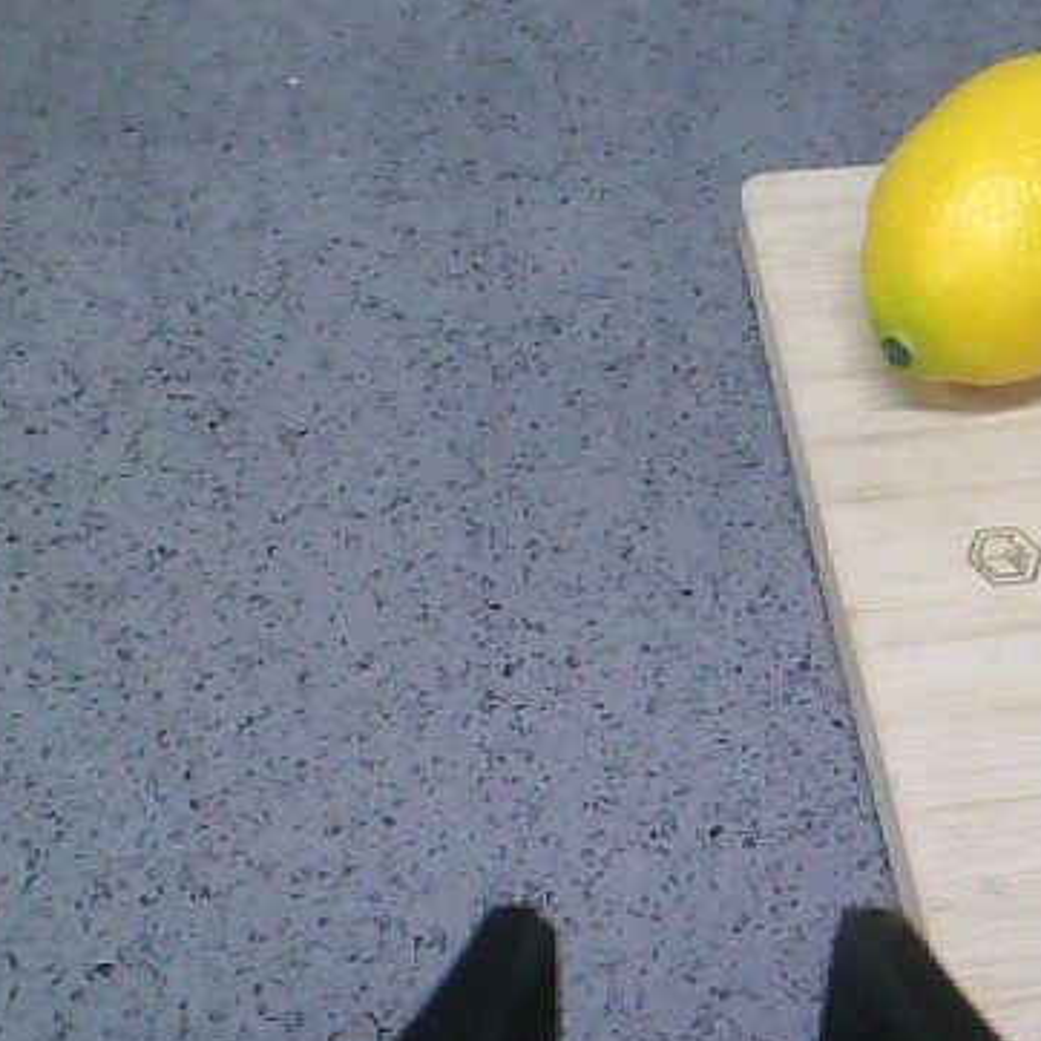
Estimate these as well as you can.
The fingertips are 16.8 cm off the counter.
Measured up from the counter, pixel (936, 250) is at 6.5 cm.
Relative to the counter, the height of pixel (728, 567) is 0.0 cm.
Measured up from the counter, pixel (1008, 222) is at 7.3 cm.
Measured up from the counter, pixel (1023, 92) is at 8.3 cm.
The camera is 28.3 cm above the counter.
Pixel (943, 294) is 5.9 cm above the counter.
